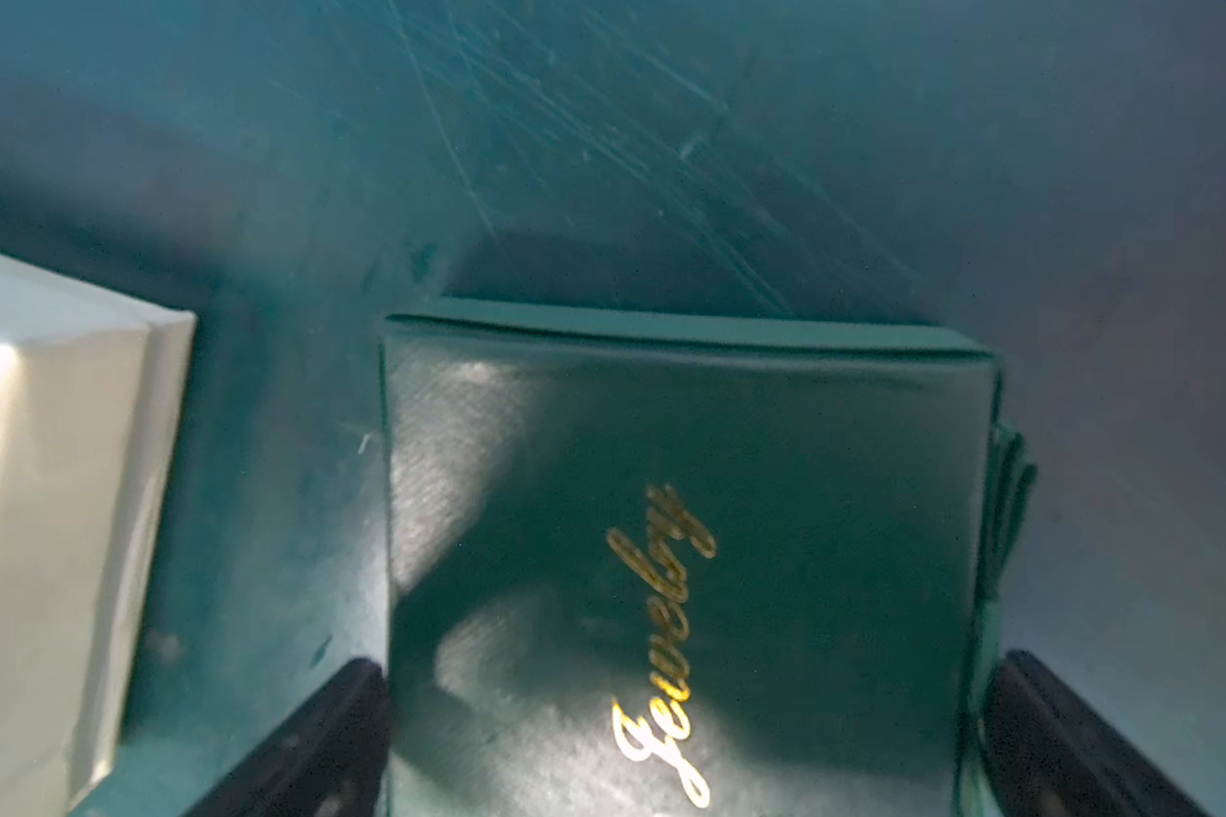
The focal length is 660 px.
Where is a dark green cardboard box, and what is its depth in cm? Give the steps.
Pixel: (689, 504)
Edges: (393, 607), (972, 640)
Size in pixels = sqrt((972 - 393)^2 + (640 - 607)^2) = 580 px
Actual size: about 7.2 cm
Depth = focal length * actual size / size in pixels = 660 * 7.2 / 580 = 8.2 cm
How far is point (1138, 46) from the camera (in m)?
0.10
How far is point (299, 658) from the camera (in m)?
0.12
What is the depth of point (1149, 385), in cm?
10.4
